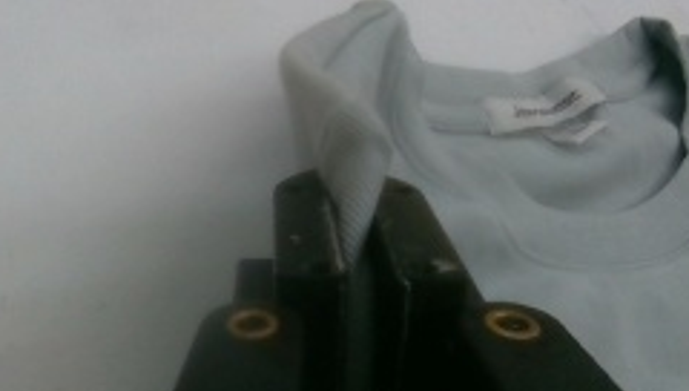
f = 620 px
> Depth of the neck label seen at [544, 107] from the viewer?
1. 0.22 m
2. 0.32 m
1
> camera to the shirt seen at [345, 125] distance pls
1. 0.06 m
2. 0.12 m
2
> How far does the surface at [515, 372] sit from the surface at [81, 231]?
1. 0.06 m
2. 0.11 m
2
> How far does the surface at [374, 294] lie from the point of view of this shot?
1. 0.09 m
2. 0.18 m
1
> What distance separates the surface at [515, 372] from the camera?
1. 0.11 m
2. 0.04 m
3. 0.07 m
3
